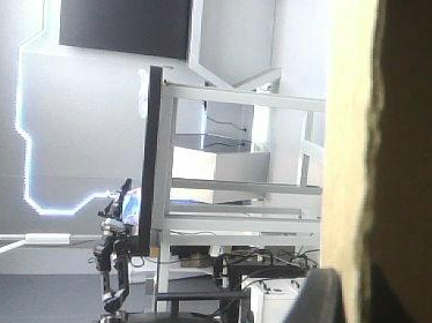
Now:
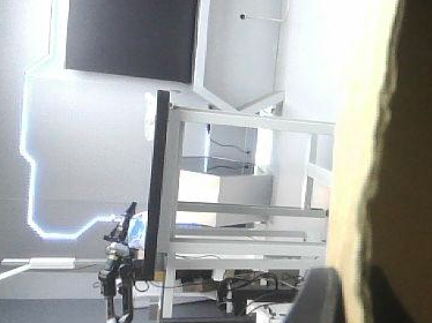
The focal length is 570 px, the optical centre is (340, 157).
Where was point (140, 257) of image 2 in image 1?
[135, 233]
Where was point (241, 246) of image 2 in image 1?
[238, 223]
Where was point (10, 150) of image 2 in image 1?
[7, 127]
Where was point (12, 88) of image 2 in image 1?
[6, 64]
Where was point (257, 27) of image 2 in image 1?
[253, 3]
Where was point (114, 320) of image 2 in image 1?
[110, 294]
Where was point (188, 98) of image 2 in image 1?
[183, 75]
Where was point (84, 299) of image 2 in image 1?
[82, 274]
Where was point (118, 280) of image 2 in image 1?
[113, 256]
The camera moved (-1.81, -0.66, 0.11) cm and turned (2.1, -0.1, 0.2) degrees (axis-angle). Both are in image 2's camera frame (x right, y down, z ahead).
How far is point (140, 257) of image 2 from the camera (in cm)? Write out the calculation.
Same point in image 1: (135, 233)
Lens distortion: small
With the camera's turn undone = (135, 233) rotated by (-2.1, 0.1, -0.2) degrees = (135, 255)
Parallax in x = 135 - 140 = -5 px, too small to triangulate
Depth by eye ≈ 244.3 cm
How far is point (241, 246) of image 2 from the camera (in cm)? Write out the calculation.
Same point in image 1: (238, 223)
Lens distortion: small
With the camera's turn undone = (238, 223) rotated by (-2.1, 0.1, -0.2) degrees = (239, 245)
Parallax in x = 239 - 241 = -2 px, too small to triangulate
Depth by eye ≈ 276.4 cm
